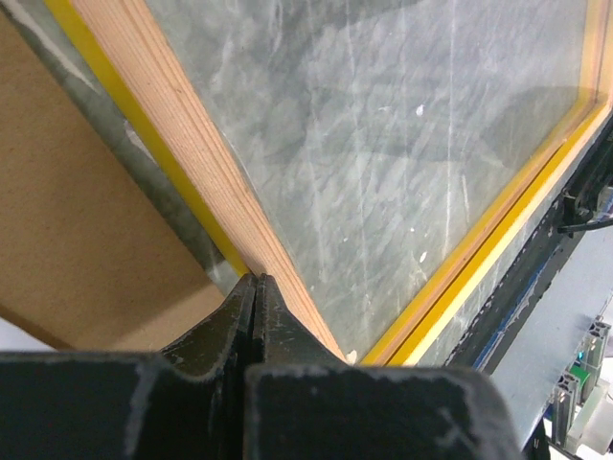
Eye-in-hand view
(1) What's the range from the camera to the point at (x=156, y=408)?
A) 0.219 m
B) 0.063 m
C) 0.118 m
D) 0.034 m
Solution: D) 0.034 m
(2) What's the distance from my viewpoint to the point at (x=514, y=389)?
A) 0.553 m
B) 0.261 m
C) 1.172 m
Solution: A) 0.553 m
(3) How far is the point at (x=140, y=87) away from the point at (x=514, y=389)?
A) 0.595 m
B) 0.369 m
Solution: A) 0.595 m
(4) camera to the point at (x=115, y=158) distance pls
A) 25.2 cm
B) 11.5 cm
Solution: B) 11.5 cm
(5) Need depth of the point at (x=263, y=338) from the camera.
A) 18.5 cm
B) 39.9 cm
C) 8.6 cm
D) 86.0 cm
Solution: C) 8.6 cm
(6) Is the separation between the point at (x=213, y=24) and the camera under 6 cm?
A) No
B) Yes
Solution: A) No
